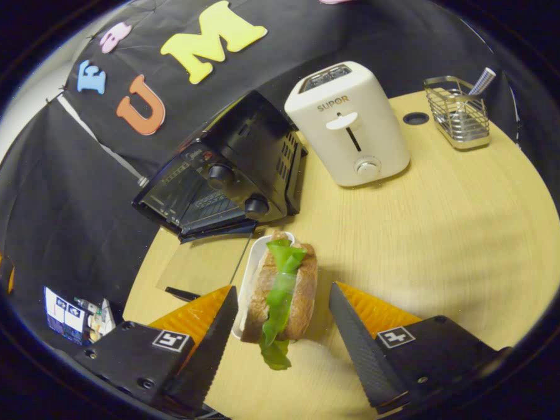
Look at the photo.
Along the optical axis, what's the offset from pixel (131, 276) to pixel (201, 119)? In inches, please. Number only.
-11.4
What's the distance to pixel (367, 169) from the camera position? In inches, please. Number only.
8.4
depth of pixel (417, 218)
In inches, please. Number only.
6.9
